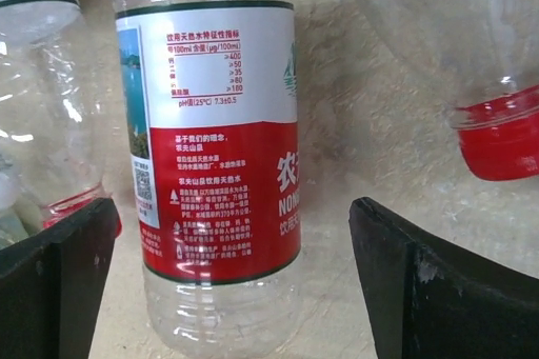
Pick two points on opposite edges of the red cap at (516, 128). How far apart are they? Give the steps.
Real size ≈ 2.4 cm
Edges: (507, 96), (531, 176)
Apparent size = √((531 - 507)² + (176 - 96)²) = 84 px
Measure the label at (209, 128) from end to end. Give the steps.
Real size ≈ 8.9 cm
Edges: (204, 2), (217, 283)
Apparent size = √((217 - 204)² + (283 - 2)²) = 281 px
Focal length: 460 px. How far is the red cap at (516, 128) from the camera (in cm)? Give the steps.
Depth = focal length × real size / apparent size = 460 × 2.4 / 84 = 13.1 cm
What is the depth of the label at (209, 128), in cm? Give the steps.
Depth = focal length × real size / apparent size = 460 × 8.9 / 281 = 14.6 cm
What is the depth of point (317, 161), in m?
0.195
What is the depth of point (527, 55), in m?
0.126
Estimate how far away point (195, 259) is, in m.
0.151
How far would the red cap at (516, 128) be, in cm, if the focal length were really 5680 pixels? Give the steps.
Depth = focal length × real size / apparent size = 5680 × 2.4 / 84 = 162.3 cm
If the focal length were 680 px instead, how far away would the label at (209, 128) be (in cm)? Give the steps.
Depth = focal length × real size / apparent size = 680 × 8.9 / 281 = 21.5 cm
